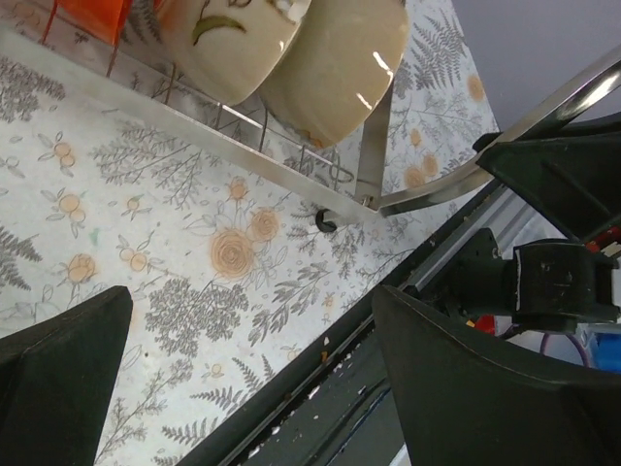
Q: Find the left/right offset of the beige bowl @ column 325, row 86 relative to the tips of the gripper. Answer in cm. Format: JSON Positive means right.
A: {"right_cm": 4.3}
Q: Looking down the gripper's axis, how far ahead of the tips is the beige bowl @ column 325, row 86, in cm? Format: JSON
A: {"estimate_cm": 15.9}
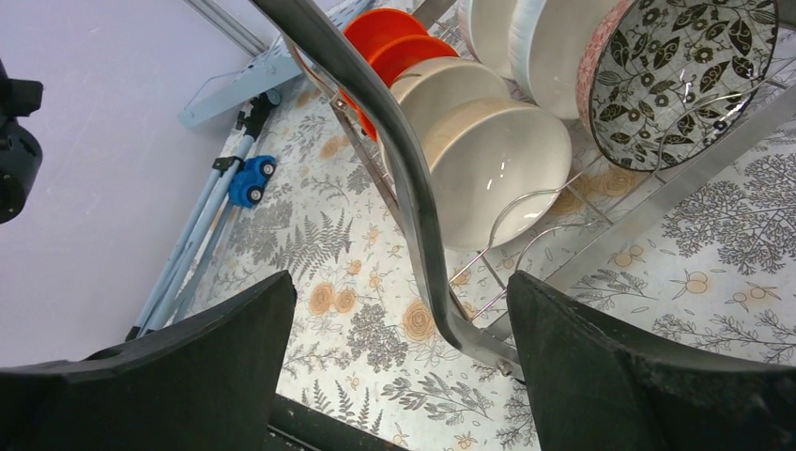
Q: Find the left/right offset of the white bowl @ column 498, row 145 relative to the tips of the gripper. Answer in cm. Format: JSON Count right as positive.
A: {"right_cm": 6.6}
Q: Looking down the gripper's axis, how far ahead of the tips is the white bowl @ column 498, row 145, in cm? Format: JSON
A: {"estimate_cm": 13.7}
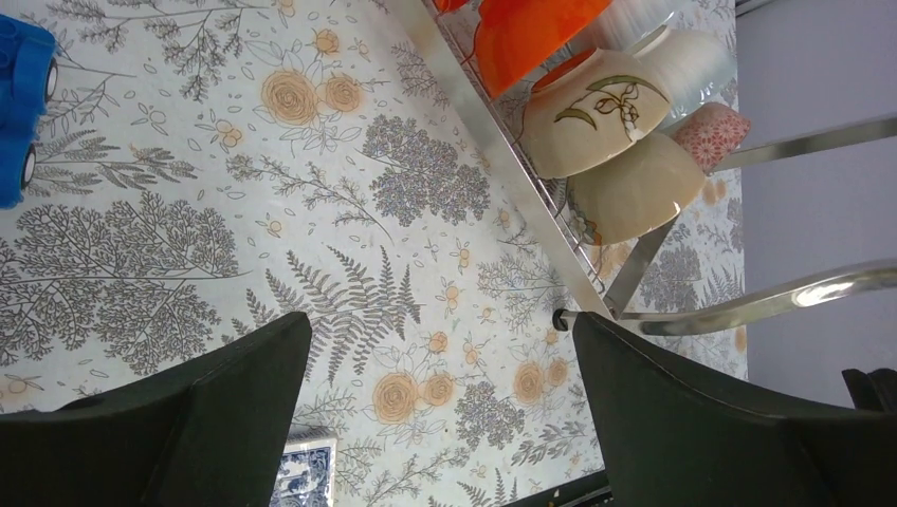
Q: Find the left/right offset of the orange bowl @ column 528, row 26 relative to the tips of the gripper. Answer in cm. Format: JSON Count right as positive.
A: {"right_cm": 5.4}
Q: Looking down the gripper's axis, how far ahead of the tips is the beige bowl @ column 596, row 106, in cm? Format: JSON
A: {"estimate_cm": 20.8}
